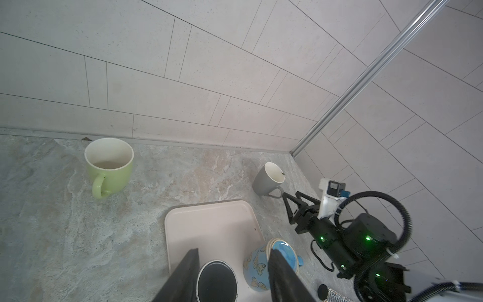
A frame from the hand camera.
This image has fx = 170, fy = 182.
Measuring each object's horizontal distance from the right edge of the image, which is closer, the light green mug near (108, 153) or the blue mug near (255, 263)?
(A) the blue mug (B) the light green mug
=> (A) the blue mug
Exchanging the light green mug near (108, 153) with the blue mug near (255, 263), does the blue mug near (255, 263) travel toward the image's right or left side?
(A) right (B) left
=> (B) left
If pixel rows were numbered from the bottom of the photo upward, which of the light green mug near (108, 153) or the blue mug near (255, 263) would sit on a lower-numbered row?
(A) the light green mug (B) the blue mug
=> (B) the blue mug
